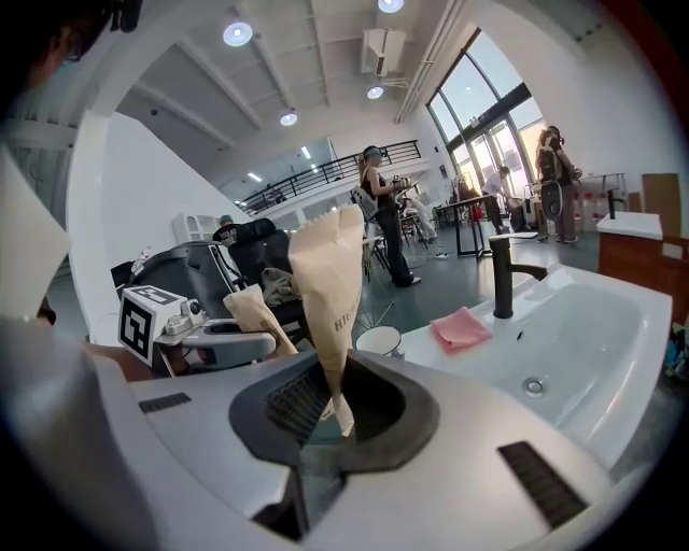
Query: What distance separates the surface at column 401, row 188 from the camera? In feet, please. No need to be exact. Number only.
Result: 5
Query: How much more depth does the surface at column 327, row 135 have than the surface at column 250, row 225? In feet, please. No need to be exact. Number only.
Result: 10
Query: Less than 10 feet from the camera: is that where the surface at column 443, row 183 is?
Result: no
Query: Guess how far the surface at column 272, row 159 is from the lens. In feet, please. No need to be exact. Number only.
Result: 15
